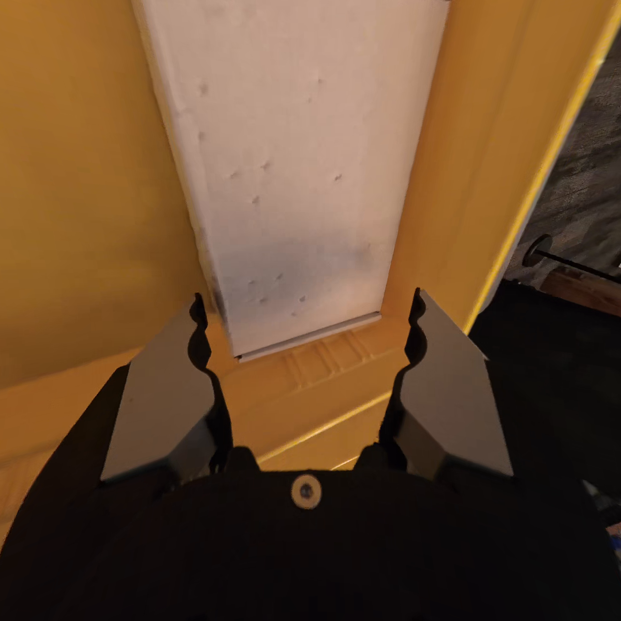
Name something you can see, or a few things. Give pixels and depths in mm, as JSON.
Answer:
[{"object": "yellow bin", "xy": [77, 174], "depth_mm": 117}, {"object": "shut white mailer box", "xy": [292, 161], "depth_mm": 108}]

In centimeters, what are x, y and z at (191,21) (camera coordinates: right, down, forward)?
(-3.4, -8.3, 7.4)

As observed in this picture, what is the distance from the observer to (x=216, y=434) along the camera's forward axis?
0.236 feet

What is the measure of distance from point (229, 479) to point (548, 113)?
148mm

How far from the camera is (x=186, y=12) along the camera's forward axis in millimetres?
73

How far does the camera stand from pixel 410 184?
14.6 cm

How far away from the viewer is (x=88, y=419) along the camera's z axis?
0.068 m

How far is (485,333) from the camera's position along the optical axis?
552 millimetres

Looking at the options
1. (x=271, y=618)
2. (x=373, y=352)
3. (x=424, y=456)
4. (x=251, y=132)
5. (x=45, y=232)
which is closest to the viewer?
(x=271, y=618)

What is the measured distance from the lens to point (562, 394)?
1.666ft

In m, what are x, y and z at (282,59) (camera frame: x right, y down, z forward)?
(-0.010, -0.085, 0.088)

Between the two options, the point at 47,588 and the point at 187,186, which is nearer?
the point at 47,588

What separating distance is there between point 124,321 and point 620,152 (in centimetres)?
274.7

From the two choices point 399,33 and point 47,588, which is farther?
point 399,33

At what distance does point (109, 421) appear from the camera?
0.220 feet

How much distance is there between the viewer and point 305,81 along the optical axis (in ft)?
0.311

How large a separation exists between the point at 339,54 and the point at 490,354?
0.636 meters

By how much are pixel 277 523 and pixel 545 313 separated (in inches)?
22.59
